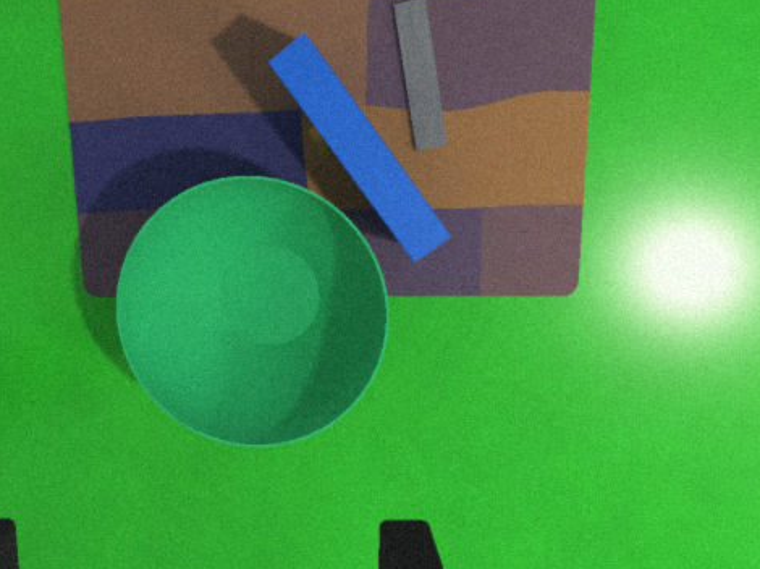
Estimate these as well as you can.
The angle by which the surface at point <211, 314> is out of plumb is 50°.
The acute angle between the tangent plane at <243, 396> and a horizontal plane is 53°.
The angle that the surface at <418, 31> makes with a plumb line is 90°.
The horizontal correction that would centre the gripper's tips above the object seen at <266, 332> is 4 cm.
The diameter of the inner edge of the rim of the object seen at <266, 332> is 13 cm.
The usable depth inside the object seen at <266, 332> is 6 cm.
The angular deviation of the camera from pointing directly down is 9°.
